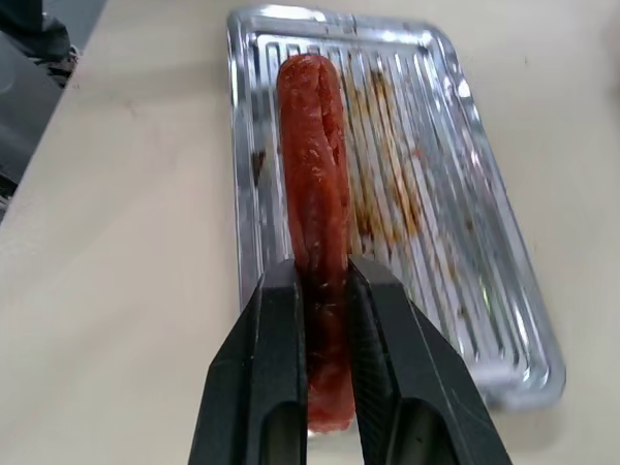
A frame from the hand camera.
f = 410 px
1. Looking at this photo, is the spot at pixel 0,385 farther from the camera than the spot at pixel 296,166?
Yes.
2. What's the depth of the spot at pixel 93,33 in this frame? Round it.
0.22 metres.
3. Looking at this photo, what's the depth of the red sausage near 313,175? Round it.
0.09 metres.
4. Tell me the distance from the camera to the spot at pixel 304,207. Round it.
0.09 metres.
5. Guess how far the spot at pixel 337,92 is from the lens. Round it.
0.10 metres.
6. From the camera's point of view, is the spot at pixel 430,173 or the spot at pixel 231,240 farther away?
The spot at pixel 430,173.
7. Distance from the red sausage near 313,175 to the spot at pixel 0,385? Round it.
0.15 metres.
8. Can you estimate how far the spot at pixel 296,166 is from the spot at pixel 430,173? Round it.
0.16 metres.
